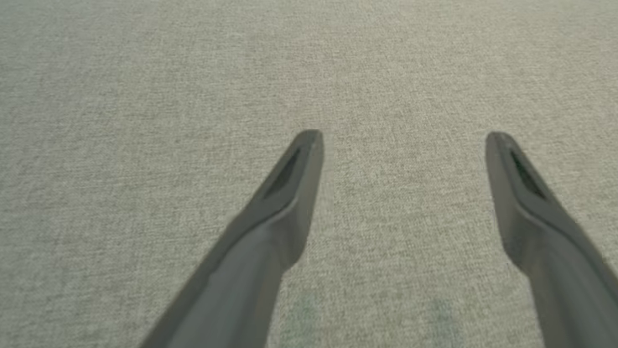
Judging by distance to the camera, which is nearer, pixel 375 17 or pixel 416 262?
pixel 416 262

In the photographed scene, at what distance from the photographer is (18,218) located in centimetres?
17.8

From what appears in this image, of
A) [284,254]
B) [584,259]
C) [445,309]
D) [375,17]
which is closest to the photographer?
[584,259]

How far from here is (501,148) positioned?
0.302 ft

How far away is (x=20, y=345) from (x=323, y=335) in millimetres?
94

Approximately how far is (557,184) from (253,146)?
143mm

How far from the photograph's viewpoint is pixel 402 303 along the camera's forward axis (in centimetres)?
14.6

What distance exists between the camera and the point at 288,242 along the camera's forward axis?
8.6cm

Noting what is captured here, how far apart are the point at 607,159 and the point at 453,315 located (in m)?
0.12

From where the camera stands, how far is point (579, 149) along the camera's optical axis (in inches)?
7.39

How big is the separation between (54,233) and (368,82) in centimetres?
15.7

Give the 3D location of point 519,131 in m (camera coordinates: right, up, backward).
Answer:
(0.110, 0.021, -0.197)

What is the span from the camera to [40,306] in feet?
0.51

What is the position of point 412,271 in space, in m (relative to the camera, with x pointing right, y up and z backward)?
(0.039, -0.036, -0.153)

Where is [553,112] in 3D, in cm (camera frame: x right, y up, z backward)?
(13.6, 3.3, -20.6)

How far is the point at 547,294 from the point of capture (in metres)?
0.07

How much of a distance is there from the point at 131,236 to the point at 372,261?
91mm

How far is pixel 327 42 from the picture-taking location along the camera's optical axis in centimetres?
26.1

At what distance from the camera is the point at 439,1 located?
315 mm

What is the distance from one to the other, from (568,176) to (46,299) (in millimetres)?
213

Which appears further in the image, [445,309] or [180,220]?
[180,220]

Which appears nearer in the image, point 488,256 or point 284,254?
point 284,254

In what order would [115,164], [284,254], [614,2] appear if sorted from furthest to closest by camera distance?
[614,2]
[115,164]
[284,254]
